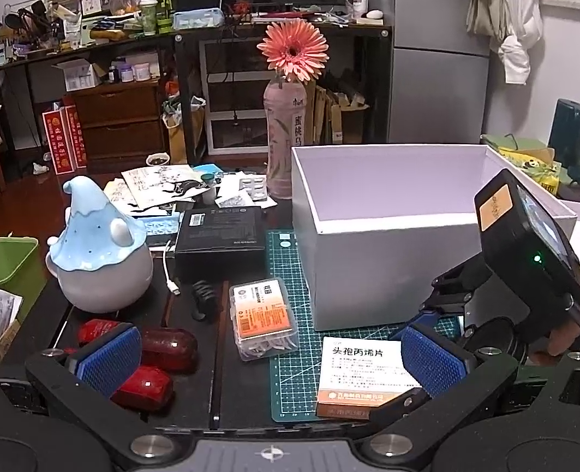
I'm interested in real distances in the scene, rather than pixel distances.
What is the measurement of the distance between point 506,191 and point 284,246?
1.071ft

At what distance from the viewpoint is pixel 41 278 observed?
104.2cm

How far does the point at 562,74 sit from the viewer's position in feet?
3.98

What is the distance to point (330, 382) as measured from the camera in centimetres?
30.7

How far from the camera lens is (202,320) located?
0.40 metres

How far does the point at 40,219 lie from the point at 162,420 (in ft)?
5.55

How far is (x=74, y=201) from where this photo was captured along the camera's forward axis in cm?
35.6

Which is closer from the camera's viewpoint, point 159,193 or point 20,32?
point 159,193

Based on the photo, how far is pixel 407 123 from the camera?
180.2 centimetres

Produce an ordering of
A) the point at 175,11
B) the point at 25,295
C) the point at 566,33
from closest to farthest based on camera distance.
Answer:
the point at 25,295, the point at 566,33, the point at 175,11

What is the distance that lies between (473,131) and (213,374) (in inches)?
74.32

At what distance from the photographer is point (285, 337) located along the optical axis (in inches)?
13.60

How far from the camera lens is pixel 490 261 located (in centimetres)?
19.5

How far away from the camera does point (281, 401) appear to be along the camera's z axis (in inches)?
12.31

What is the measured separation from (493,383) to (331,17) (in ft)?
6.38

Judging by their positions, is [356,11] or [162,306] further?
[356,11]

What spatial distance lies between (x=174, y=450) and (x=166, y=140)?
6.675 ft

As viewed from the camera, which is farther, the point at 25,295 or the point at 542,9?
the point at 542,9

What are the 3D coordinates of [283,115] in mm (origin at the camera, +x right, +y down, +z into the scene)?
(-9, -171, 560)

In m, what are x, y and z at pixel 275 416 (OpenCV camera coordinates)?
(-0.011, 0.142, 0.300)

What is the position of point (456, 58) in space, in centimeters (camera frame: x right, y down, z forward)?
(76.7, -80.5, 161.7)

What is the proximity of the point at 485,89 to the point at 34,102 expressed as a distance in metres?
2.62

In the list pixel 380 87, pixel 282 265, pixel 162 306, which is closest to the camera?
pixel 162 306
